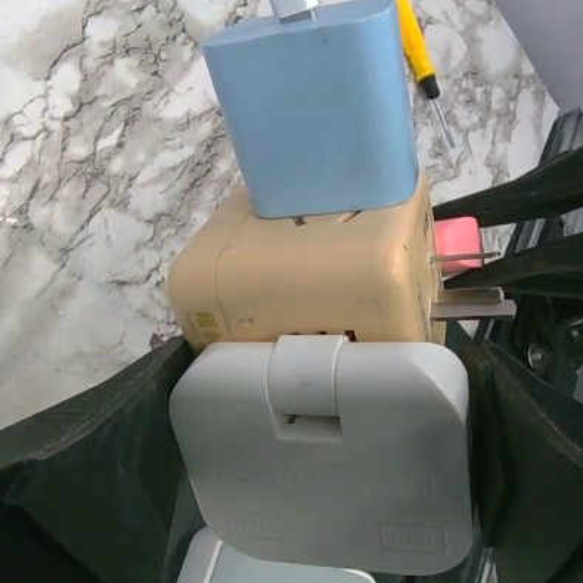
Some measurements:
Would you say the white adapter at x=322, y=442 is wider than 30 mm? yes
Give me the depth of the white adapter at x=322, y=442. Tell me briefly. The distance between the lens and the white adapter at x=322, y=442 is 4.7 in.
